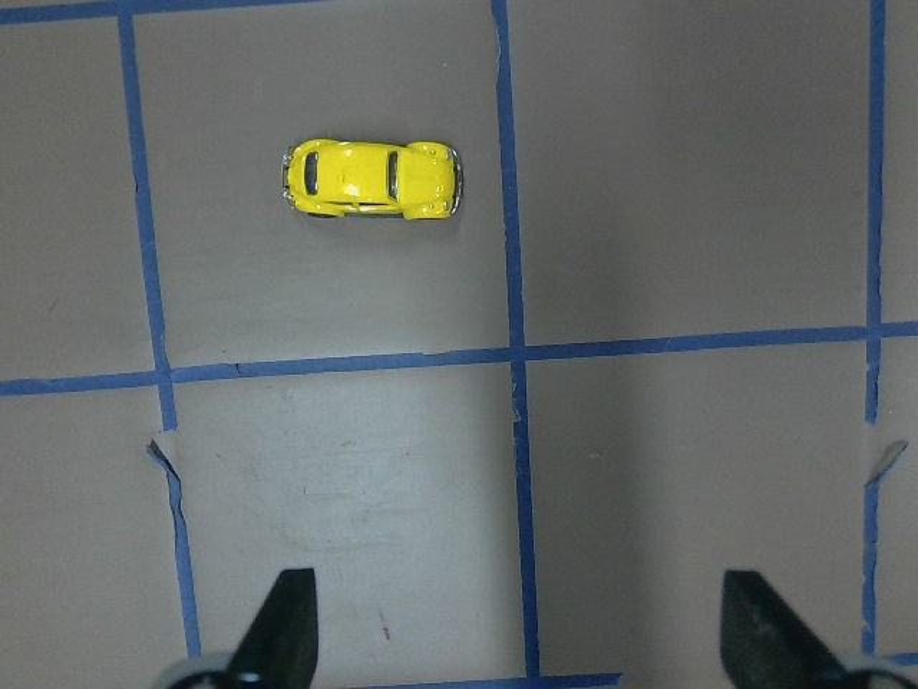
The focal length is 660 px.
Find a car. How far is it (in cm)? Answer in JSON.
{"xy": [333, 178], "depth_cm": 41.3}
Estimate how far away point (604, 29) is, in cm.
42.7
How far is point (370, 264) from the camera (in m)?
0.446
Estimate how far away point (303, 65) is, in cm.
43.1
